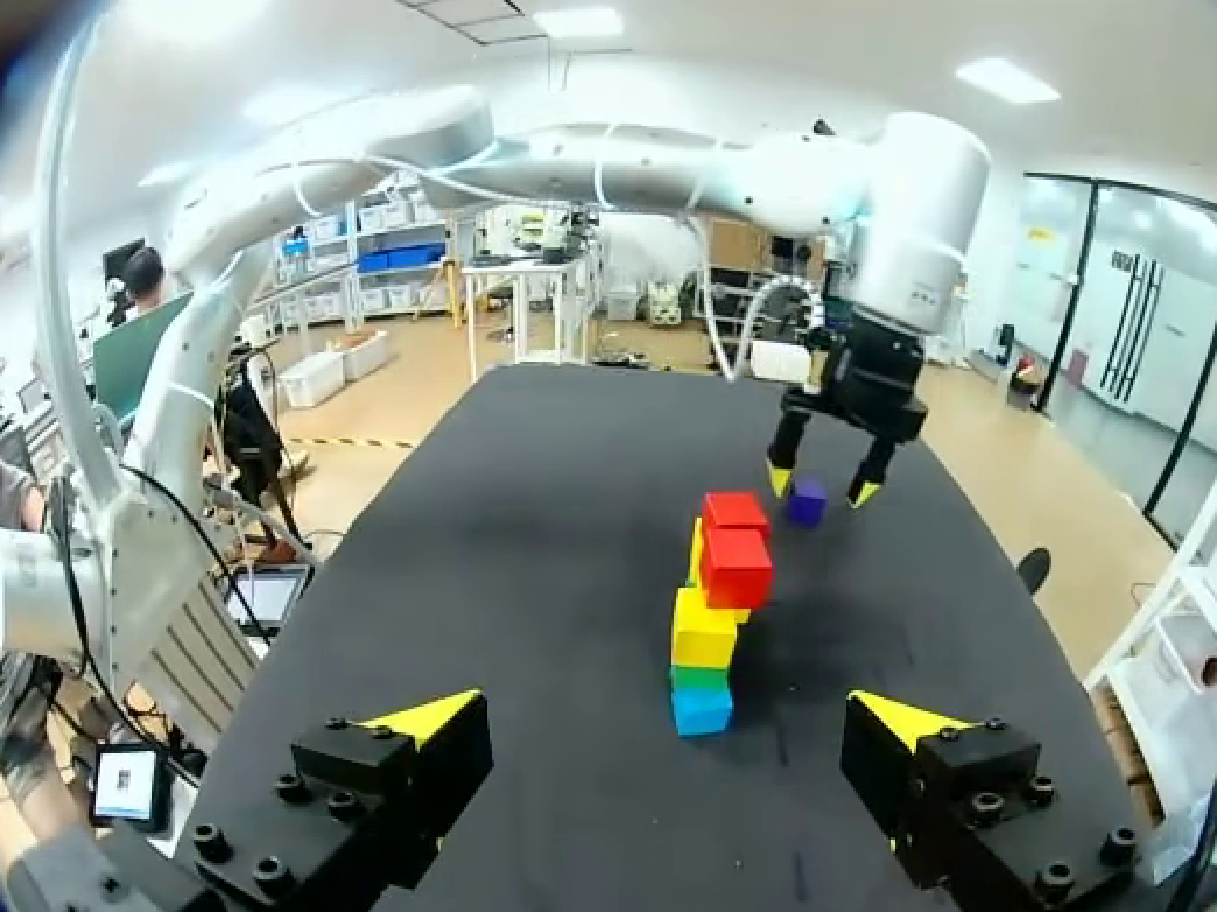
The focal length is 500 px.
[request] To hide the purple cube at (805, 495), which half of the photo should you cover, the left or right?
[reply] right
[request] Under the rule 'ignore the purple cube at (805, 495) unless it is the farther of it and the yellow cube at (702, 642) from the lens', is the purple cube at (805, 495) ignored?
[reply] no
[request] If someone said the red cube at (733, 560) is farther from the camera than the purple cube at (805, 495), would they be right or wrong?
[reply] wrong
